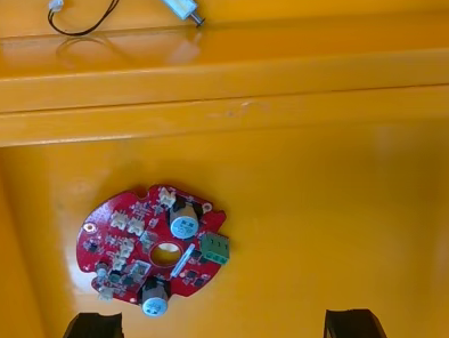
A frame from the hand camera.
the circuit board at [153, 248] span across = 95 mm
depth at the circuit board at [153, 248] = 271 mm
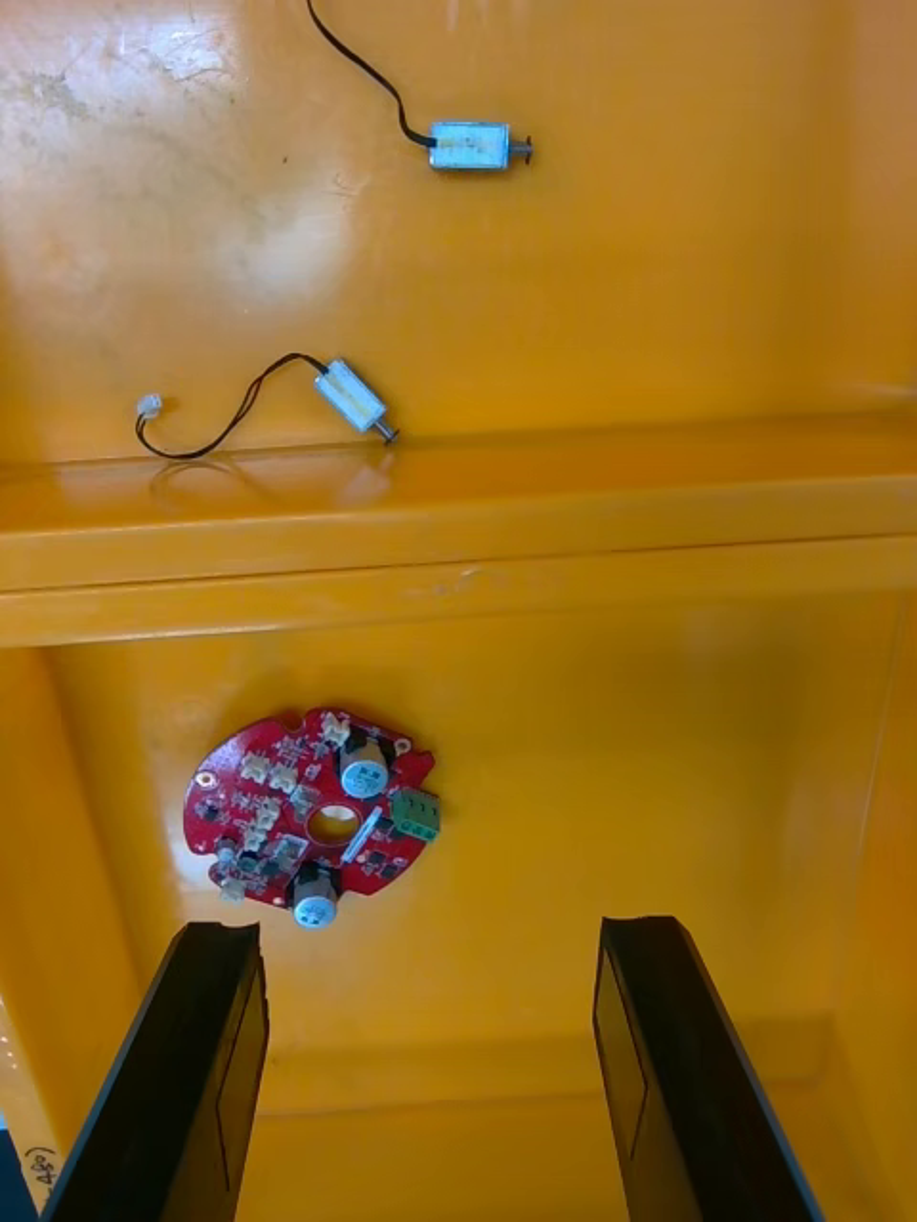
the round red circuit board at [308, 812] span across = 95 mm
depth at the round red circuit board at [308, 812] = 271 mm
